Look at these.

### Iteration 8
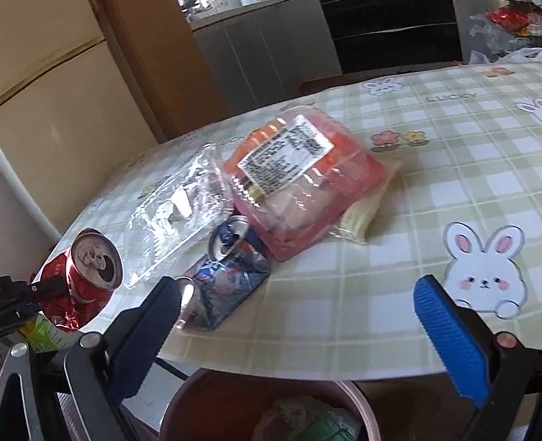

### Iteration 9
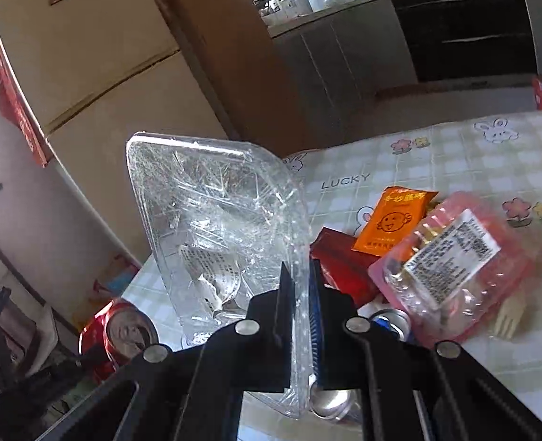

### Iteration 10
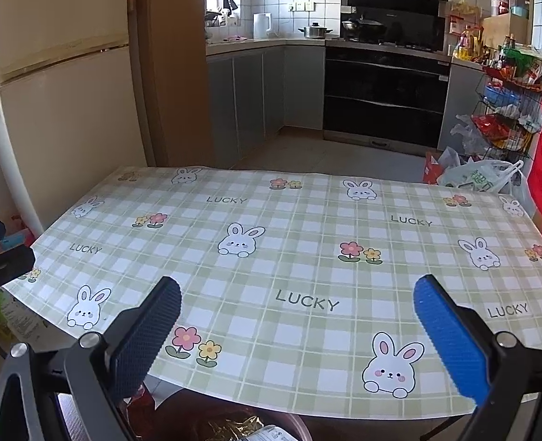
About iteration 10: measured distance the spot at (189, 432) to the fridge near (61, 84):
34.7 in
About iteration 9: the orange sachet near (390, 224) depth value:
12.5 in
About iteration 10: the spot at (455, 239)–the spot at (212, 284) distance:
18.6 in
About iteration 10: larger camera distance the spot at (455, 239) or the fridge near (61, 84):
the fridge near (61, 84)
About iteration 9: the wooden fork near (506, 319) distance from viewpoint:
7.5 in
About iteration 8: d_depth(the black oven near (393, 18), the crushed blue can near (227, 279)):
47.1 in
